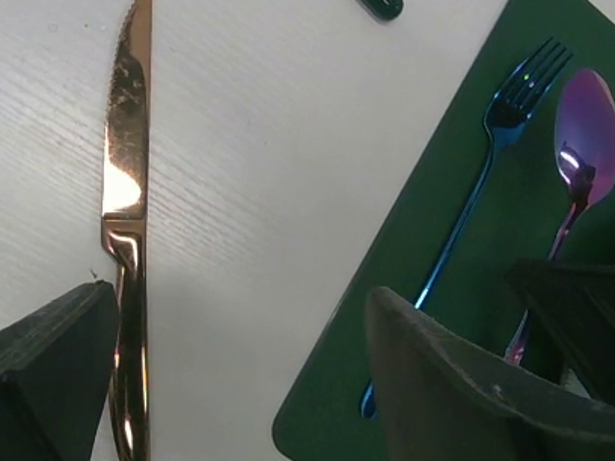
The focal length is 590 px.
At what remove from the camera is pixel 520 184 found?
327 millimetres

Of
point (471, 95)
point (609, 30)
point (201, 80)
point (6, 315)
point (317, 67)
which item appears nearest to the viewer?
point (6, 315)

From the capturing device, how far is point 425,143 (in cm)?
30.9

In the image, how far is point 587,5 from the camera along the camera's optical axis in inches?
13.58

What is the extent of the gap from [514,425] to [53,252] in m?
0.222

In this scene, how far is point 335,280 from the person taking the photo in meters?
0.290

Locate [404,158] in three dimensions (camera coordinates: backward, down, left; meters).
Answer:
(-0.304, -0.036, -0.049)

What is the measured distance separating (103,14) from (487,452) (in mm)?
246

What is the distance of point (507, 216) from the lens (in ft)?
1.063

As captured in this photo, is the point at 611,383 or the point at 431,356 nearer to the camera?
the point at 431,356

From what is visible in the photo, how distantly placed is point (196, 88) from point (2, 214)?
102 millimetres

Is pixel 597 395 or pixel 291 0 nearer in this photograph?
pixel 597 395

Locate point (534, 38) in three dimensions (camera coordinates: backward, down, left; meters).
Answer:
(-0.332, -0.105, -0.123)

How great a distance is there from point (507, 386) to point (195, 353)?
0.656ft

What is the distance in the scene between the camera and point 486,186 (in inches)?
12.58

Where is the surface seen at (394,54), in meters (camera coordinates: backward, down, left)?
(-0.303, -0.089, -0.043)

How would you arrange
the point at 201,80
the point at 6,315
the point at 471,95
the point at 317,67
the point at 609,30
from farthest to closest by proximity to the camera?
the point at 609,30 → the point at 471,95 → the point at 317,67 → the point at 201,80 → the point at 6,315

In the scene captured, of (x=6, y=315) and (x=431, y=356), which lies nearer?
(x=431, y=356)

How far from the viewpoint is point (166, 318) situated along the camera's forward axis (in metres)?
0.262

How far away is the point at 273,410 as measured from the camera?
0.278 meters

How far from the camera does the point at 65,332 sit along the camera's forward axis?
10.5cm

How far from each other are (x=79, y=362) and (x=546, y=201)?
0.284 metres

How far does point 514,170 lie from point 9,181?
0.252 metres
